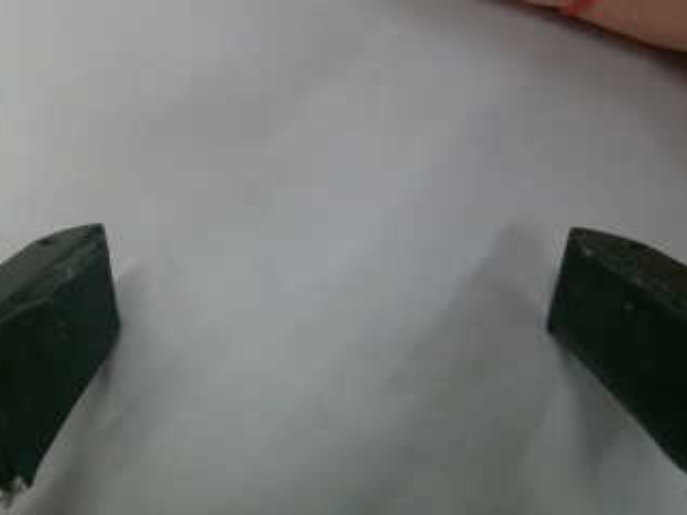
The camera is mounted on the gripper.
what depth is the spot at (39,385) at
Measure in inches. 2.4 inches
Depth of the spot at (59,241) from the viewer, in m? 0.075 metres
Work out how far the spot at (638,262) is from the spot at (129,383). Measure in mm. 90 millimetres
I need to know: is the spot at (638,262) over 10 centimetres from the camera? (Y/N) N
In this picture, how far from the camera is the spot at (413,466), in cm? 8.8 centimetres
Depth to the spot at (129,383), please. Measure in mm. 88 millimetres
